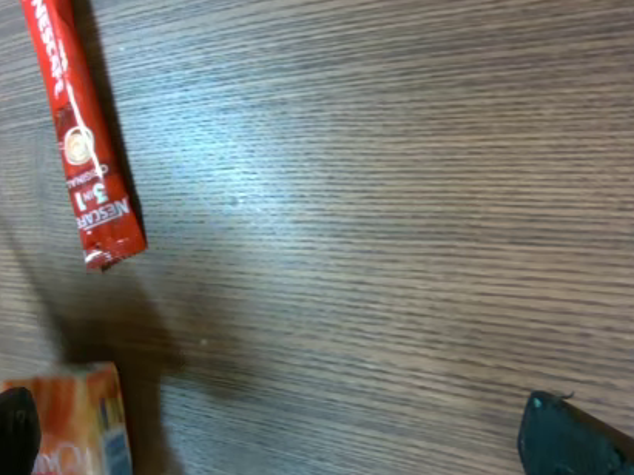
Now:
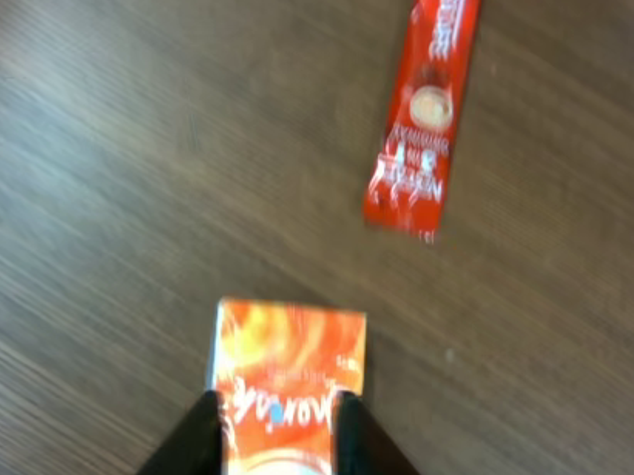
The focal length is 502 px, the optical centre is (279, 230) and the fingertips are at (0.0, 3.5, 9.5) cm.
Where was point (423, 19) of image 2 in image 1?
[43, 67]
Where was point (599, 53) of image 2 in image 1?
out of view
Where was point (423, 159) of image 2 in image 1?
[95, 194]
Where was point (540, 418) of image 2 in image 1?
[301, 361]
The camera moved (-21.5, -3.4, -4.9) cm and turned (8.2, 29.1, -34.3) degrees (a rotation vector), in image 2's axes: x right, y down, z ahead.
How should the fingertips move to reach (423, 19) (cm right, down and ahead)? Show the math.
Match in image 1: (43, 67)
Lens distortion: small
Without the rotation = (43, 67) rotated by (-8.2, -29.1, 34.3) degrees = (-160, -133)
Disparity in x = -160 - 423 = -583 px
Pixels from centre = -160 - 279 = -439 px
Depth = (focal length * move right - pixels from centre * move ahead) / disparity = (502 * (-21.5) - (-439) * (-4.9)) / (-583) = (-10793 - 2151.1) / (-583) = -12944.1 / (-583) = 22.2 cm
Right of the camera ≈ 6.5 cm
Down from the camera ≈ -9.5 cm
From the fingertips = (right, down, depth) - fingertips = (6.5, -9.5, 22.2) - (0.0, 3.5, 9.5) = (6.5, -13.0, 12.7) cm
Between the fingers? no
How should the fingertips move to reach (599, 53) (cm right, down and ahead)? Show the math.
Match in image 1: out of view, so can't triangulate
Depth by eye ≈ 23.8 cm
Right of the camera ≈ 15.4 cm
Down from the camera ≈ -8.5 cm
From the fingertips = (right, down, depth) - fingertips = (15.4, -8.5, 23.8) - (0.0, 3.5, 9.5) = (15.4, -12.0, 14.3) cm
Between the fingers? no
